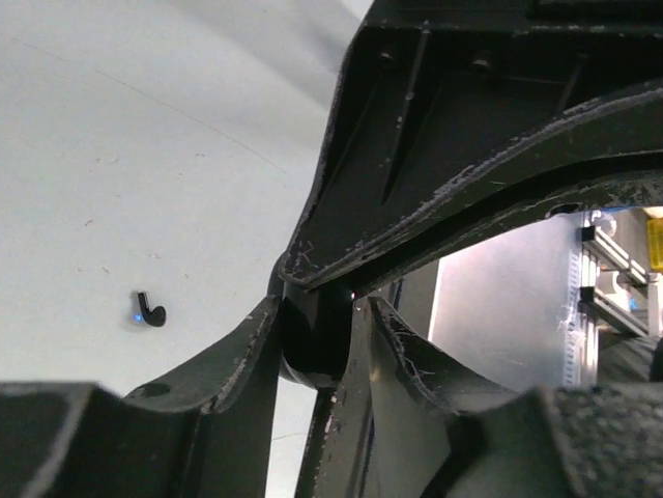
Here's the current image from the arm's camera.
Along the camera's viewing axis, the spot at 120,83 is 36.2 centimetres out.
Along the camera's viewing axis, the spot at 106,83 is 35.4 centimetres out.
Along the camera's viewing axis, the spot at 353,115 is 13.1 centimetres out.
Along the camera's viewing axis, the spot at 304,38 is 49.0 centimetres out.
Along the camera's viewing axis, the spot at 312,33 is 49.9 centimetres out.
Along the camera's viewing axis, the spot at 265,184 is 43.4 centimetres out.
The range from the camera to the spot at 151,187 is 36.6 centimetres.
